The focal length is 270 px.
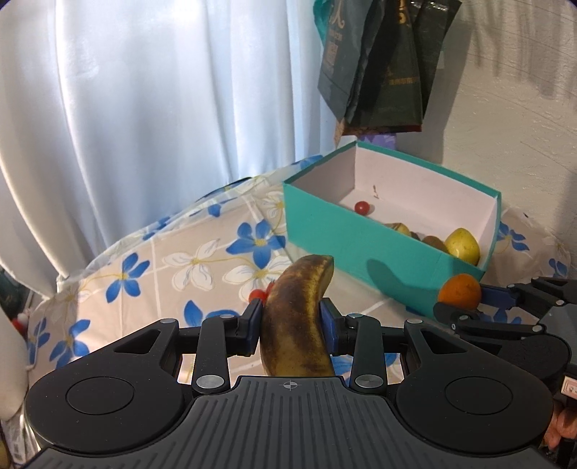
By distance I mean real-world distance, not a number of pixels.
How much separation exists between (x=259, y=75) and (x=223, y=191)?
0.268m

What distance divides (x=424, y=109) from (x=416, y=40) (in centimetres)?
13.6

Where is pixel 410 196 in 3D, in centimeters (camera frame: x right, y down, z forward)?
(22.7, -7.9, 46.5)

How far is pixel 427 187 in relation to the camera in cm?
42.9

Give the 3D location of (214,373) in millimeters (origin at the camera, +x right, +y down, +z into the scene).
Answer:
(-20, 36, 64)

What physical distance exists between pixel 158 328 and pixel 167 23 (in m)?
0.525

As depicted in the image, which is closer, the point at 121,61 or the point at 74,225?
the point at 121,61

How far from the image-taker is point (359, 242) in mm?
330

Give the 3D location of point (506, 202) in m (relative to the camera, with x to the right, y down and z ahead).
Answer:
(0.502, -0.082, 0.471)

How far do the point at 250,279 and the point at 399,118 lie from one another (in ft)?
1.224

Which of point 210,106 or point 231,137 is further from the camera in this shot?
point 231,137

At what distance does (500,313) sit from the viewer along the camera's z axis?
0.290 metres

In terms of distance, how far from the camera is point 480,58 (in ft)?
1.189

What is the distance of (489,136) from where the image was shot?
1.471ft

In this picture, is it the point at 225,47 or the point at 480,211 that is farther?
the point at 225,47

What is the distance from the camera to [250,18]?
0.407 meters

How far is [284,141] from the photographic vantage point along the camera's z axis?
637 millimetres

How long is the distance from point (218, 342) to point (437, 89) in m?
0.680

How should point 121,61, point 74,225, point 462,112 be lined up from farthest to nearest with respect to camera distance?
point 462,112 → point 74,225 → point 121,61

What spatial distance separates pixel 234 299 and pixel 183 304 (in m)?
0.078

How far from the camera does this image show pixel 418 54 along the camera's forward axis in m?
0.355

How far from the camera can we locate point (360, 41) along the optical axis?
0.326m

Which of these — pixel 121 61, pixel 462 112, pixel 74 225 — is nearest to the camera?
pixel 121 61
